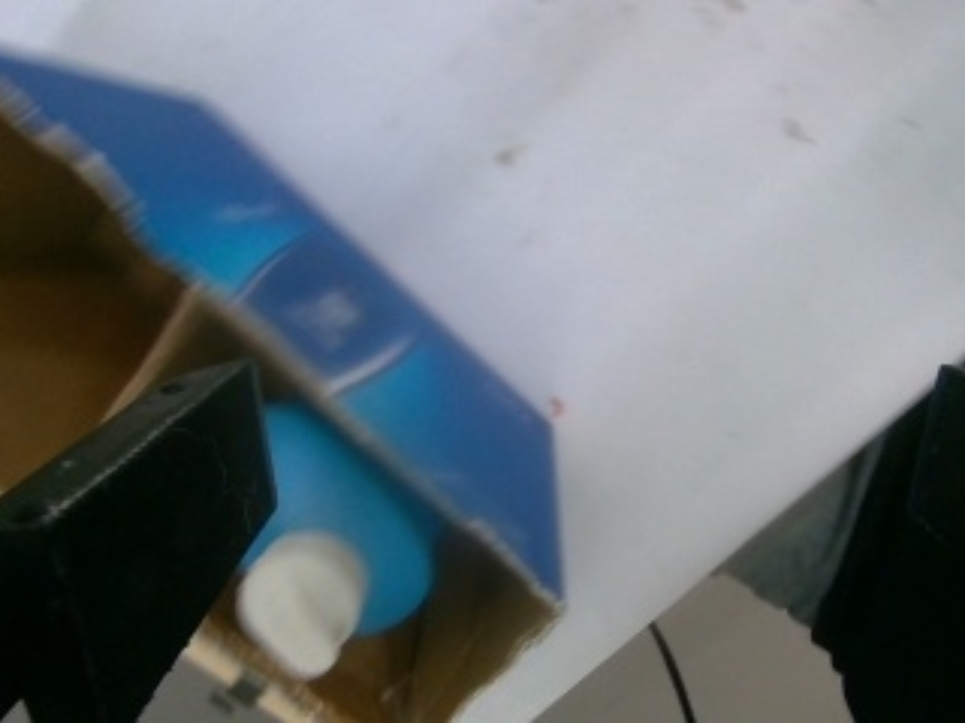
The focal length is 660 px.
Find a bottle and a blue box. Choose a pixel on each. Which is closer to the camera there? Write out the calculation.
Bottle: at (336, 543), depth ~ 19.0 cm
Blue box: at (381, 375), depth ~ 23.2 cm
Compare the depths: 19.0 < 23.2
Closer to the camera: bottle
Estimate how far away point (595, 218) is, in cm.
33.5
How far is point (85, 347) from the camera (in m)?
0.28
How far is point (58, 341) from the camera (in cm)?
26.7
